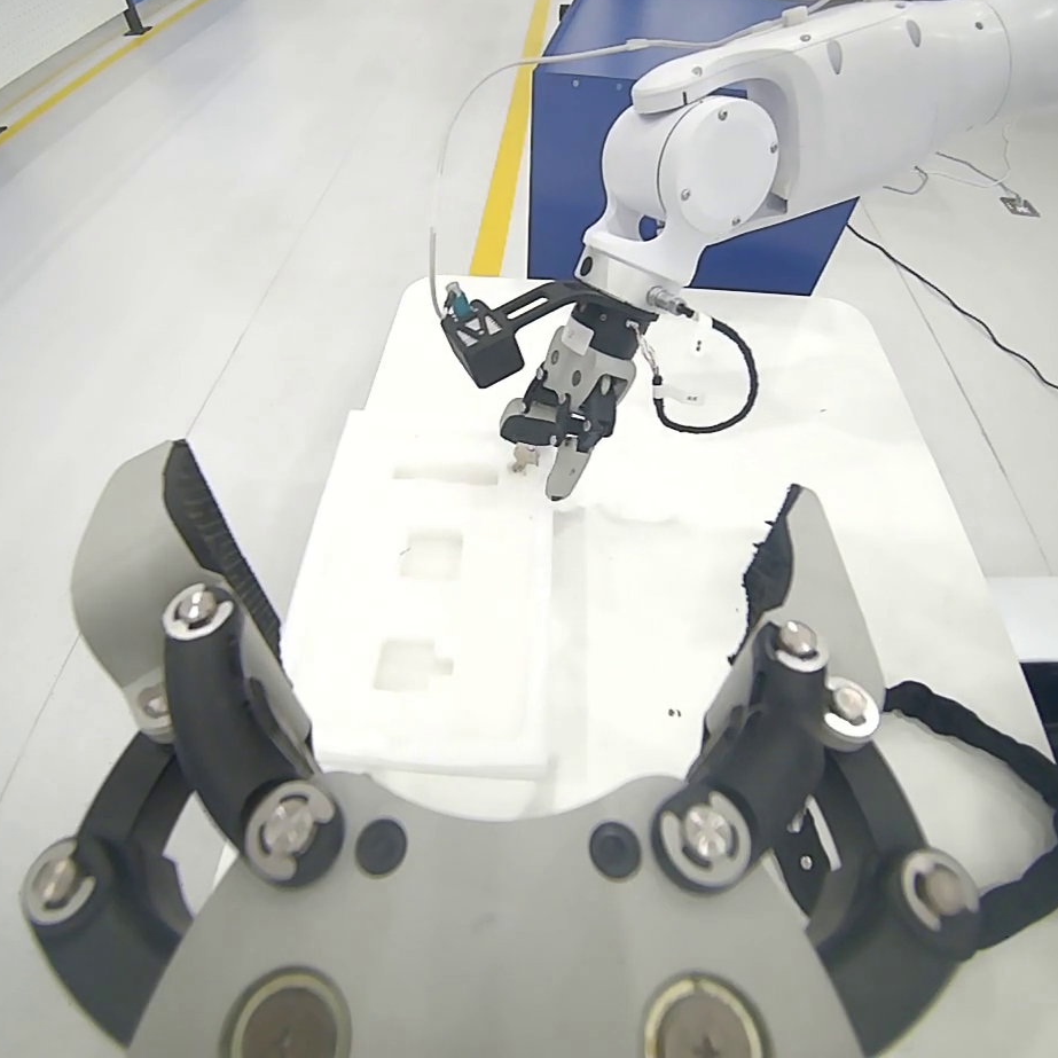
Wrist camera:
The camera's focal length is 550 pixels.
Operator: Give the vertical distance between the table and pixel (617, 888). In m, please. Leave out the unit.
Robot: 0.370
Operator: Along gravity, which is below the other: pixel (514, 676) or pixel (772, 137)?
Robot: pixel (514, 676)
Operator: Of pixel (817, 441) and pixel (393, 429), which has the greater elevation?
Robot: pixel (393, 429)
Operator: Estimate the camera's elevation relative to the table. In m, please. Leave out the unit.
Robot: 0.439
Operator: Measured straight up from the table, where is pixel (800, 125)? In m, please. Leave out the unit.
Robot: 0.312
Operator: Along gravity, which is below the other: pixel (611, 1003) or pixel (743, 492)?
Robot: pixel (743, 492)
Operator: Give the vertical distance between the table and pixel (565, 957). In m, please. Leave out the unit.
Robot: 0.372
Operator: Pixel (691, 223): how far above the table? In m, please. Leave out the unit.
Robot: 0.263
